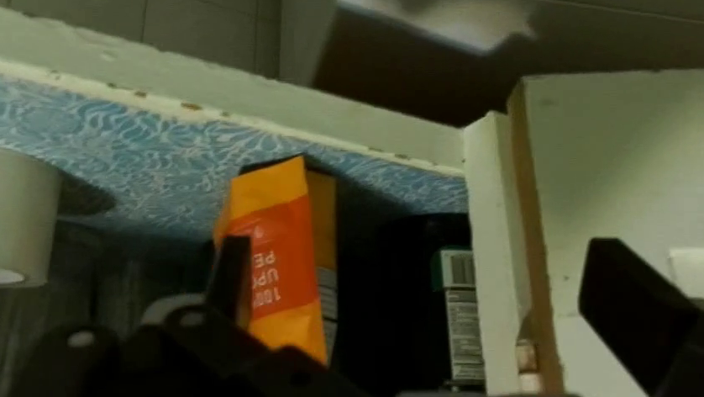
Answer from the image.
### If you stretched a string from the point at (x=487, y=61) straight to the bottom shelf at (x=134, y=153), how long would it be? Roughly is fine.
The Euclidean distance from the point at (x=487, y=61) to the bottom shelf at (x=134, y=153) measures 22 cm.

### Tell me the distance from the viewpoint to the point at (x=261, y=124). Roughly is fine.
The z-distance from the camera to the point at (x=261, y=124) is 23 cm.

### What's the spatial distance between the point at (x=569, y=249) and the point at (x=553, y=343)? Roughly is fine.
The distance separating the point at (x=569, y=249) and the point at (x=553, y=343) is roughly 3 cm.

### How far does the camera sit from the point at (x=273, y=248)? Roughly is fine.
The depth at the point at (x=273, y=248) is 25 cm.

